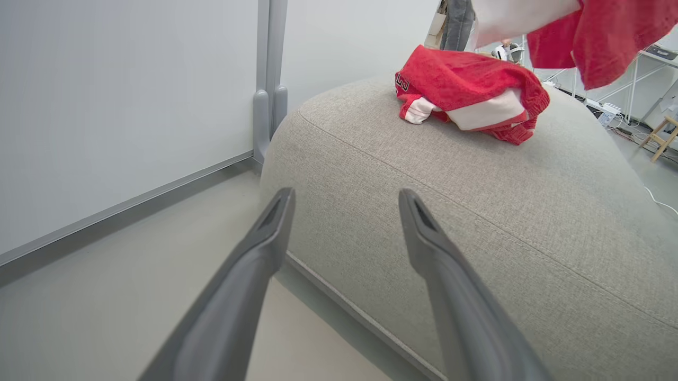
**Any idea how far the post at (269, 80) is from the point at (183, 33)? Roughly is fine.**
22 cm

**Which is the more distant of the seat at (476, 201) and the post at (269, 80)?**
the post

**Q: distance between the garment at (465, 88) and the seat at (476, 201)? Roughly is fine.**
13 cm

**How far does the point at (487, 128) lie from the point of view of this shot? Roughly is fine.**
30 cm

